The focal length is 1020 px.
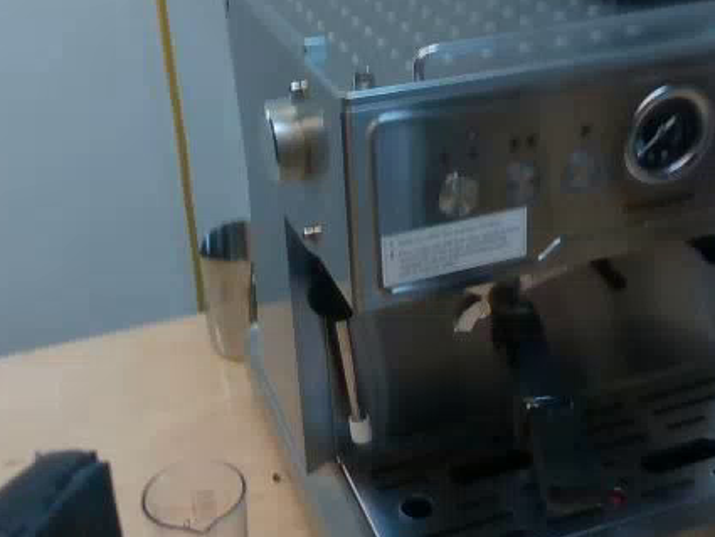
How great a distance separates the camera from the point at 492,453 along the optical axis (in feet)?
2.033

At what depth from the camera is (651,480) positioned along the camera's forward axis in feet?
1.939

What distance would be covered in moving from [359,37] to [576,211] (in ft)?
0.435

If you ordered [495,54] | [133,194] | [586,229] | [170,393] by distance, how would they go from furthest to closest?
[133,194] → [170,393] → [586,229] → [495,54]

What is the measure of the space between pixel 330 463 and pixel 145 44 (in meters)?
0.566

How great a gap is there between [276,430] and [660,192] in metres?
0.322

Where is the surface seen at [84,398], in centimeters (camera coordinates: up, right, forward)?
(-9.9, -20.7, 78.7)

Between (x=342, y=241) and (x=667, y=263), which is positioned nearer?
(x=342, y=241)

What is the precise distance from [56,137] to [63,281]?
16.1 cm

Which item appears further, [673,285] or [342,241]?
[673,285]

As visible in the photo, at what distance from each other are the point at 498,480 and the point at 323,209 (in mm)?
223

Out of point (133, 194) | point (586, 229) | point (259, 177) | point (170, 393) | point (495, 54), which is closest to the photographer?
point (495, 54)

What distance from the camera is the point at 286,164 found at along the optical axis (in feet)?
1.574

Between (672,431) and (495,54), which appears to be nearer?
(495,54)

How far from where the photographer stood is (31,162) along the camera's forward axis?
1.049 meters

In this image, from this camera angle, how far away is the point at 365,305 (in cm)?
45.0

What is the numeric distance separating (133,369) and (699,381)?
1.410 ft

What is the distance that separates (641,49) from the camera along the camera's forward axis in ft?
1.437

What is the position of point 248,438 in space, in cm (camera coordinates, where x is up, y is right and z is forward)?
(-12.2, -7.8, 73.5)

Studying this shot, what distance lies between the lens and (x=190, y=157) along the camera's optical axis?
110.1 centimetres

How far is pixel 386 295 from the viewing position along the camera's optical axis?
449 mm

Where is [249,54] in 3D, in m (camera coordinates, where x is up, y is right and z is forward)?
(0.117, -0.059, 0.565)

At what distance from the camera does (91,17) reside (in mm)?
1000
